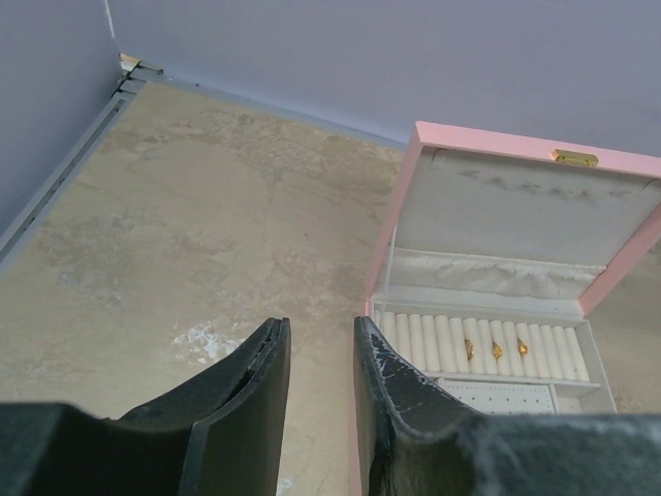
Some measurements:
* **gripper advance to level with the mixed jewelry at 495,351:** 5.1 in
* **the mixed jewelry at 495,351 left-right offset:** Right by 5.9 in
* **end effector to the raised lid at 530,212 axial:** 7.4 in
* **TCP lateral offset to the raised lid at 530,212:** Right by 6.3 in
